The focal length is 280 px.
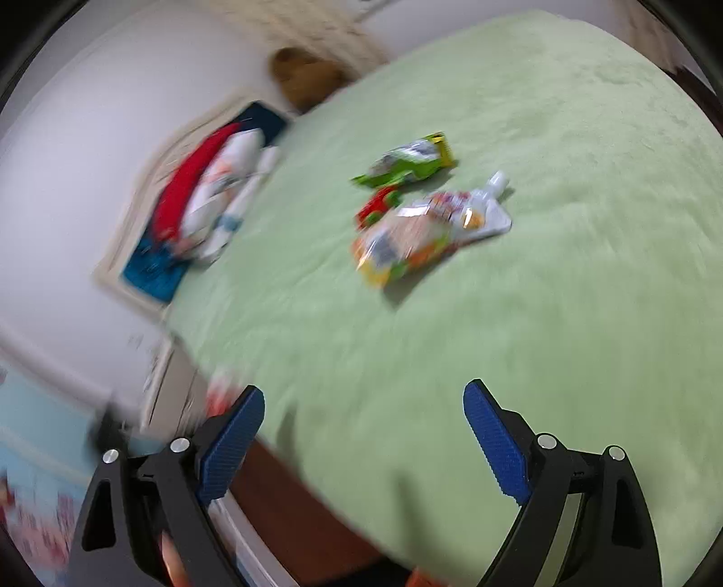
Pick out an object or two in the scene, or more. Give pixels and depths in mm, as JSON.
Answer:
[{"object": "orange pouch", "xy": [424, 230], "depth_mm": 226}, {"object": "green wrapper", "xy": [406, 164], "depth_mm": 298}]

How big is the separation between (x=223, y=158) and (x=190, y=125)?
84.9 cm

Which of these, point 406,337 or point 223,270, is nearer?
point 406,337

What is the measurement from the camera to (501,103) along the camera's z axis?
0.30 metres

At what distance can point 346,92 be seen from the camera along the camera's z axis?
133.5 cm

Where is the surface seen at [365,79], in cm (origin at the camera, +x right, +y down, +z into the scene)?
(0.6, -142.8, 124.4)

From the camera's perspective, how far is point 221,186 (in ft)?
3.38

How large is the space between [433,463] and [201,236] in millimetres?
1221

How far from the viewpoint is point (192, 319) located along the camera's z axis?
2.872 ft

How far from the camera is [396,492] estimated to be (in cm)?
16.8

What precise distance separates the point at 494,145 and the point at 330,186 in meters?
0.36

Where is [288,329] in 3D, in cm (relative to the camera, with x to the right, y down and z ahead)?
(-10.2, 2.1, 36.3)

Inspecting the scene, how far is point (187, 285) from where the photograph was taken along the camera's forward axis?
1.25 metres

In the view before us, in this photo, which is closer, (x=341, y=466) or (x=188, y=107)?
(x=341, y=466)

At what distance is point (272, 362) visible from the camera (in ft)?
1.17

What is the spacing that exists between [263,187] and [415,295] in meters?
1.21

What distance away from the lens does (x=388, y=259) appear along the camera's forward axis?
0.770 ft

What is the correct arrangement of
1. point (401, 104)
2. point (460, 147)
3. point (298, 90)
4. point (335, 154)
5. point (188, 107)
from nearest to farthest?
point (460, 147), point (401, 104), point (335, 154), point (188, 107), point (298, 90)
